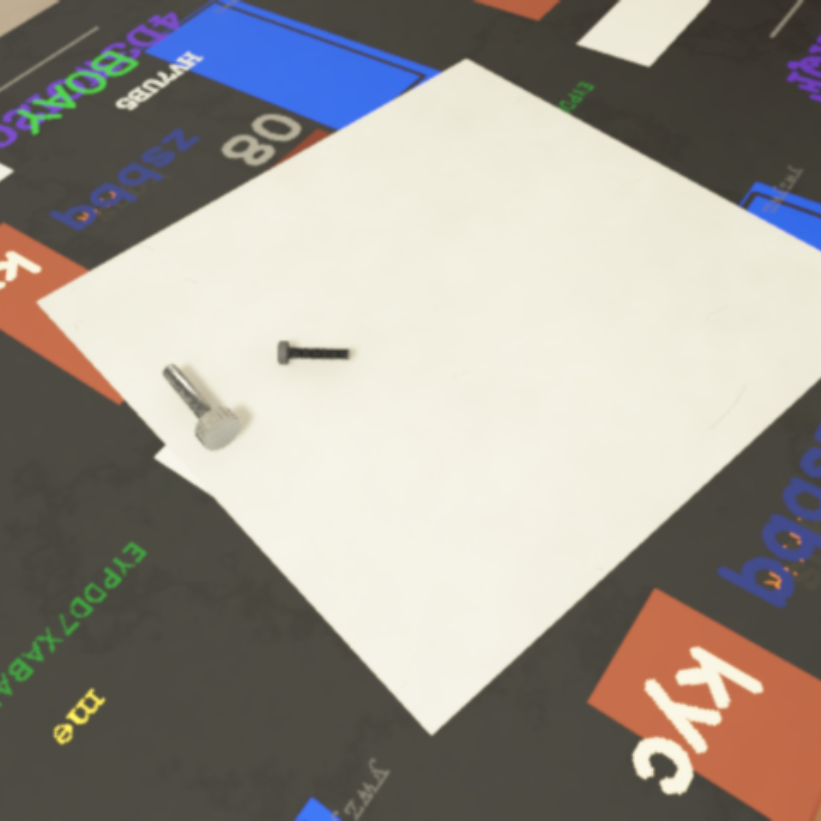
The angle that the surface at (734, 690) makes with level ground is 0°.
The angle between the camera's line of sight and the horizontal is 53°.
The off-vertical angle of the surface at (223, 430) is 1°.
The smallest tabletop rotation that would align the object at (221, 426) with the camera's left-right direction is 51°.
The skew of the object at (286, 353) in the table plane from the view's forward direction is 87°.
